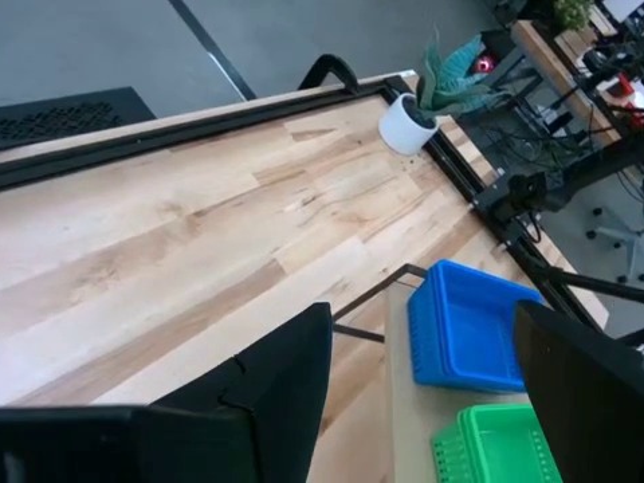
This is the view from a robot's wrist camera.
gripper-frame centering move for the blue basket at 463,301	right: 8.1 cm / down: 17.5 cm
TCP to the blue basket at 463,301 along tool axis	35.3 cm
